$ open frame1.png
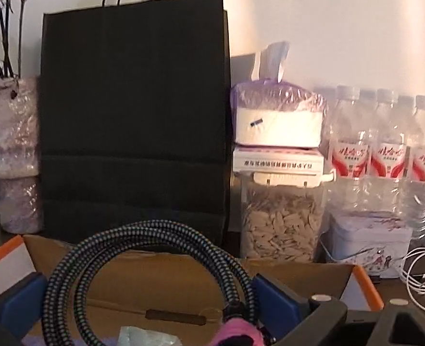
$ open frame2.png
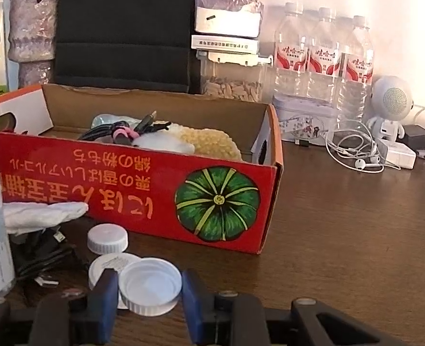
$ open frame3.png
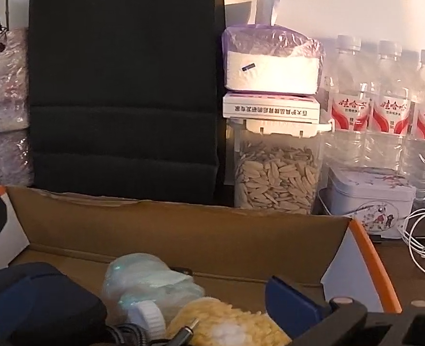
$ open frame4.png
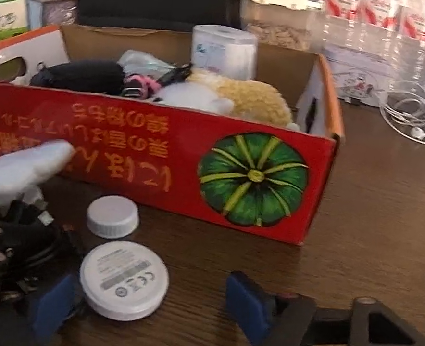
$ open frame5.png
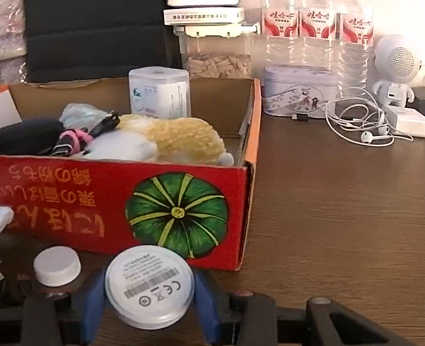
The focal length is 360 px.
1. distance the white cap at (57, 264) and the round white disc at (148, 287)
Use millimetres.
102 millimeters.
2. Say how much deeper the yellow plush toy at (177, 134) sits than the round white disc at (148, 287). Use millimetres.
153 millimeters.
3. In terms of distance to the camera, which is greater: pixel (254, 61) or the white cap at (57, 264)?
Pixel (254, 61).
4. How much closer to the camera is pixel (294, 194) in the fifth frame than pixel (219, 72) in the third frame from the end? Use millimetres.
81 millimeters.
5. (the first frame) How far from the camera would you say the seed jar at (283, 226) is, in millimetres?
431 millimeters.
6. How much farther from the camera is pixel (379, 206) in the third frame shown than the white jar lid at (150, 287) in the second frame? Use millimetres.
247 millimeters.
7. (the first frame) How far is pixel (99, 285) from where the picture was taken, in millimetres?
329 millimeters.
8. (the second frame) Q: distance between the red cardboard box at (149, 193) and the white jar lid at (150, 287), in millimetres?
122 millimeters.
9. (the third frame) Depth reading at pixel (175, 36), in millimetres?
380 millimeters.
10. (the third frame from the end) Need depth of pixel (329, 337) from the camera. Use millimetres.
72 millimeters.
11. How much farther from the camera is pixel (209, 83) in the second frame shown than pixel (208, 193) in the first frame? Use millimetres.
144 millimeters.
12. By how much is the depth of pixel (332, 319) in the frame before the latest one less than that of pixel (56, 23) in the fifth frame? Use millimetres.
434 millimeters.
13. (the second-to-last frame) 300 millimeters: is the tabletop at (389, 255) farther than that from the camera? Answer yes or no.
No.
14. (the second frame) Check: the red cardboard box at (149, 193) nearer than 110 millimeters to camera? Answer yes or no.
No.
